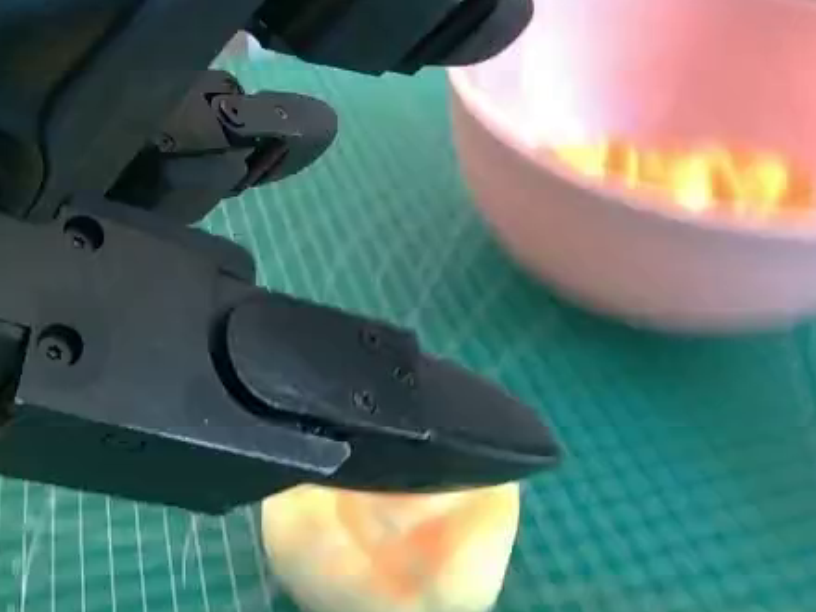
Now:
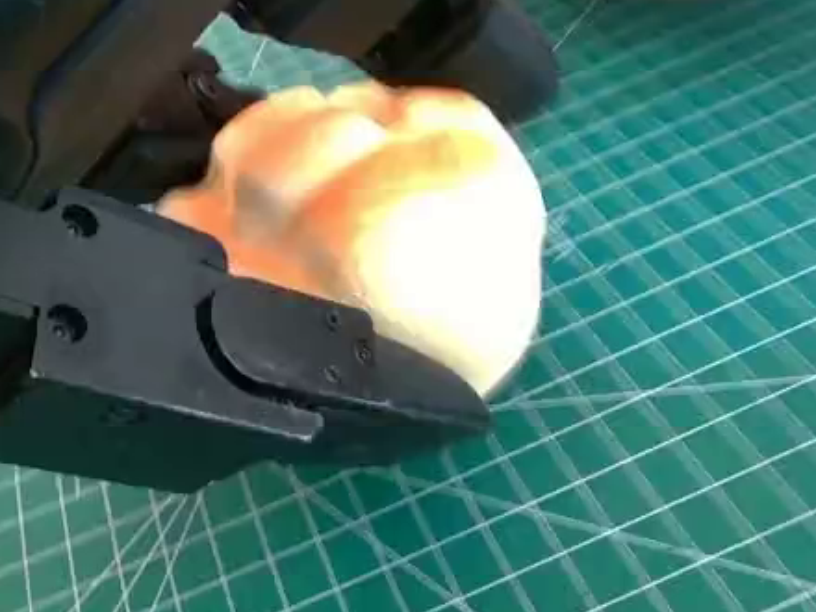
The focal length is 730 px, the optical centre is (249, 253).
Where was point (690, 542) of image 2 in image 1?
out of view
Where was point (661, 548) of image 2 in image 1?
out of view
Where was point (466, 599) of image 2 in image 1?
out of view
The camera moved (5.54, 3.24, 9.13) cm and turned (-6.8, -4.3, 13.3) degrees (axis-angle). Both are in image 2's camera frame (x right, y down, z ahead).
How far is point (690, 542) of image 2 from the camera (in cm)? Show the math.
In image 1: out of view, so can't triangulate
Depth by eye ≈ 11.7 cm
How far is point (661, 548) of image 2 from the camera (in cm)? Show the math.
In image 1: out of view, so can't triangulate
Depth by eye ≈ 11.7 cm
